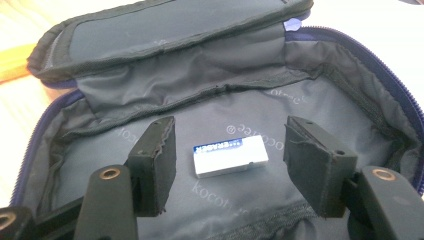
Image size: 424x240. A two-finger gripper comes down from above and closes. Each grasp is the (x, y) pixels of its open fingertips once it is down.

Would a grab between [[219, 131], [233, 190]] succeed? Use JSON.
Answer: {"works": true}

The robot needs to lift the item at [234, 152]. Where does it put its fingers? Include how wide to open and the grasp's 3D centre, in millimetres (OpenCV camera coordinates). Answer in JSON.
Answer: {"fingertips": [[223, 129], [238, 190]], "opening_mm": 41, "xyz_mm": [12, 24, 136]}

